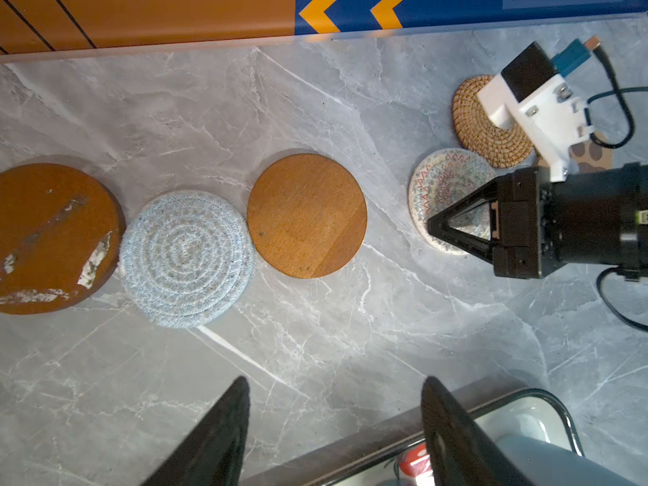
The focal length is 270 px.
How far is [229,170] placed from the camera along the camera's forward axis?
257 mm

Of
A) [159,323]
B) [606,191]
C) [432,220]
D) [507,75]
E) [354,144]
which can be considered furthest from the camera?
[354,144]

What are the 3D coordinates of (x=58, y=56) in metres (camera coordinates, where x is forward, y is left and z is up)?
(0.262, 0.246, 0.163)

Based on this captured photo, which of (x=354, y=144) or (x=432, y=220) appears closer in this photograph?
(x=432, y=220)

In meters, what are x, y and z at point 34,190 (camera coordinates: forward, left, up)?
(0.223, 0.225, 0.039)

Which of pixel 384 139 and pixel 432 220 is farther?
pixel 384 139

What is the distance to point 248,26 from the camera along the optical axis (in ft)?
0.966

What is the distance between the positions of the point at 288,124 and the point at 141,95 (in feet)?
0.442

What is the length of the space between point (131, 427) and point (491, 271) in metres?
0.342

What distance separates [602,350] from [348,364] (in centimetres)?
28.0

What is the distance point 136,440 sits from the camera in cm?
21.6

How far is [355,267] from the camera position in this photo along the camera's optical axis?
25.8 centimetres

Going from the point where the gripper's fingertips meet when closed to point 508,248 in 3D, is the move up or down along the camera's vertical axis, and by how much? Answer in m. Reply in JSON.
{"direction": "up", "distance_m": 0.046}

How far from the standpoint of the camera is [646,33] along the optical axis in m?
0.370

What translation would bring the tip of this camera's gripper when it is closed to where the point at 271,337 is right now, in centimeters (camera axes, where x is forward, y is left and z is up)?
(14.4, 4.9, -2.7)

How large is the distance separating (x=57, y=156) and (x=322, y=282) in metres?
0.246

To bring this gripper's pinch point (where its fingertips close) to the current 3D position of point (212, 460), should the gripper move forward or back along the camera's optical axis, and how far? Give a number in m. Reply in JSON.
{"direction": "back", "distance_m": 0.026}

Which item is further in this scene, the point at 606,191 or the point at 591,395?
the point at 591,395

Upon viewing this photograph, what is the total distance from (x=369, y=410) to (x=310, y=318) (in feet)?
0.299

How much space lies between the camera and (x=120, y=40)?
0.280 meters

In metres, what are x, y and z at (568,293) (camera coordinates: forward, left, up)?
(0.285, -0.268, -0.052)

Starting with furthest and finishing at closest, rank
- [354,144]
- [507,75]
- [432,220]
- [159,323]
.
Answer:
1. [354,144]
2. [432,220]
3. [159,323]
4. [507,75]

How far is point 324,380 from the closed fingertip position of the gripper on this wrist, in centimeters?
15.6

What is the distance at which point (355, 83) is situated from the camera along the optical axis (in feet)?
0.952

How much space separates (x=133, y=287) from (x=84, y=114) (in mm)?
153

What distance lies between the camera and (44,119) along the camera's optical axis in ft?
0.799

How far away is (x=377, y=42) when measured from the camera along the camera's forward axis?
303 millimetres
